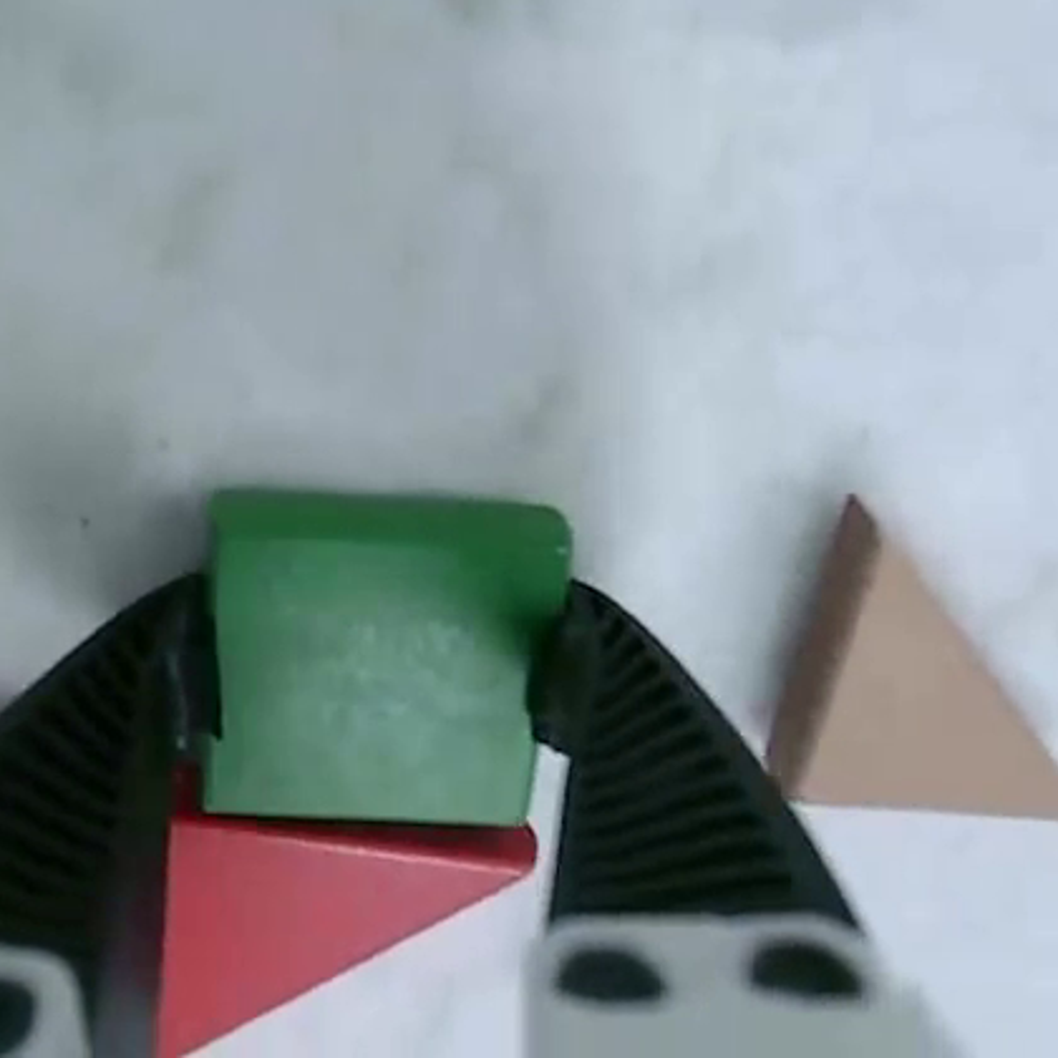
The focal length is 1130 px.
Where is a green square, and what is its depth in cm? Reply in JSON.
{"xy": [379, 704], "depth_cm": 11.4}
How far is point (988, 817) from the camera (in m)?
0.127
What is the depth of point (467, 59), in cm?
9.5
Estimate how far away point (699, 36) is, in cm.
9.5
